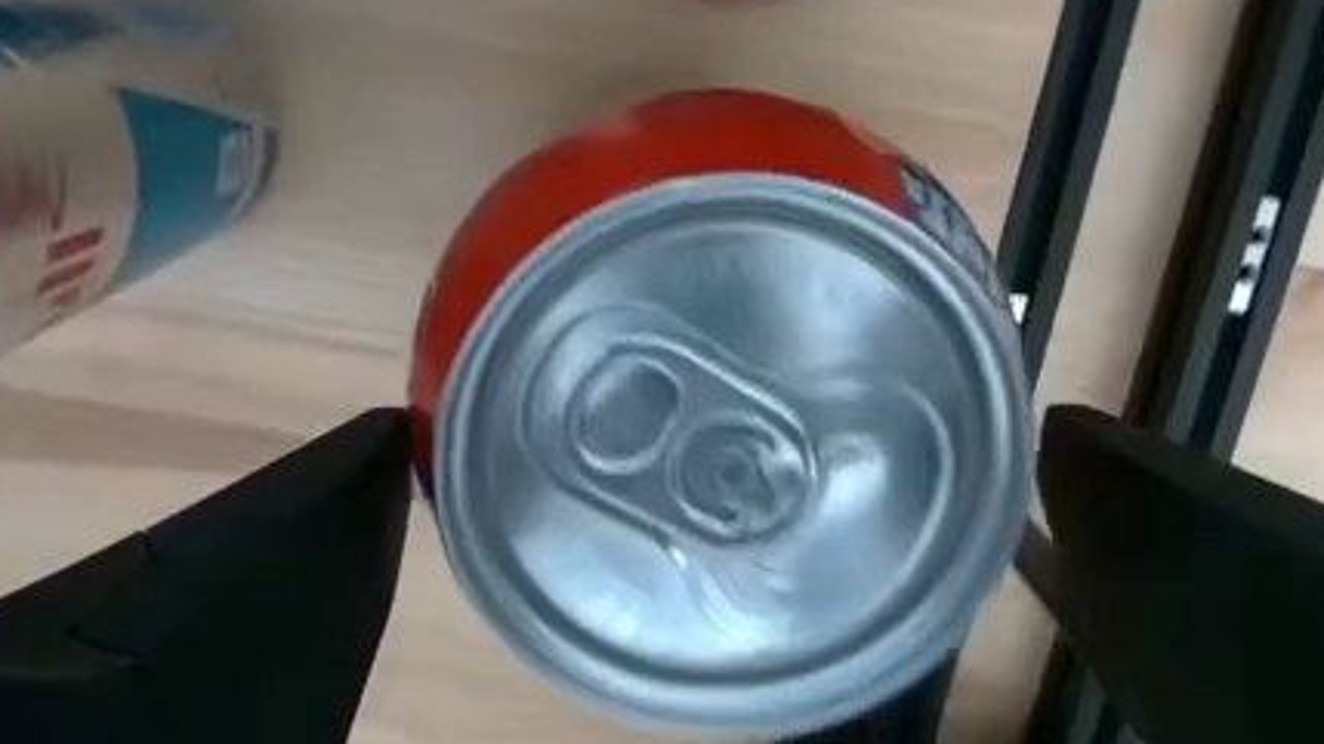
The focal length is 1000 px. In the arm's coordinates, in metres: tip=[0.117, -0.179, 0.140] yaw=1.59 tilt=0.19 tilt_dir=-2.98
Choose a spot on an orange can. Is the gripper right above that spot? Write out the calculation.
Orange can: at (726, 446)
Where the gripper would land: (739, 441)
Error right in the picture: about -0.002 m
Error up in the picture: about 0.002 m
Picture right, in the arm's axes = (cos(yaw), sin(yaw)) = (cos(1.59), sin(1.59)) = (-0.019, 1.000)
Picture up, in the arm's axes = (-sin(yaw), cos(yaw)) = (-1.000, -0.019)
Move = error right * picture right + error up * picture up = -0.002 * (-0.019, 1.000) + 0.002 * (-1.000, -0.019) = (-0.002, -0.002) m
Goal = tip + move = (0.117, -0.179) + (-0.002, -0.002) = (0.115, -0.181) m
Distance to move = sqrt((-0.002)^2 + (-0.002)^2) = 0.003 m
Lined up (within 0.02 m)? 0.003 < 0.02, so yes
